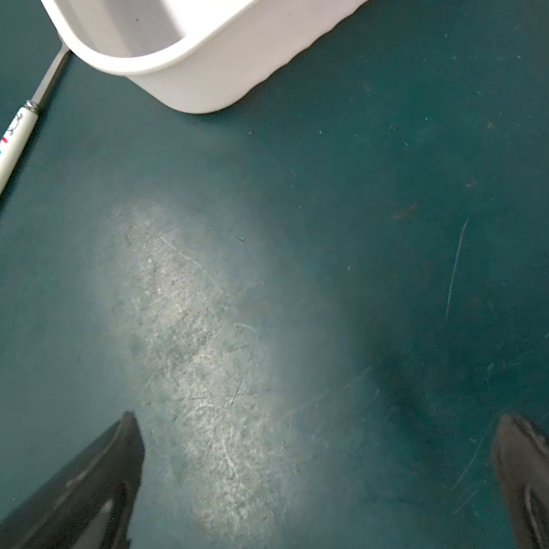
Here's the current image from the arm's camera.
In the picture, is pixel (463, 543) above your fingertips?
No.
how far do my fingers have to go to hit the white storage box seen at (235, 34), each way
The fingertips need to go 3.6 cm to the left, 8.8 cm up and 12.6 cm forward.
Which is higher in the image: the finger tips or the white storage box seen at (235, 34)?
In the image, the white storage box seen at (235, 34) appears higher than the finger tips.
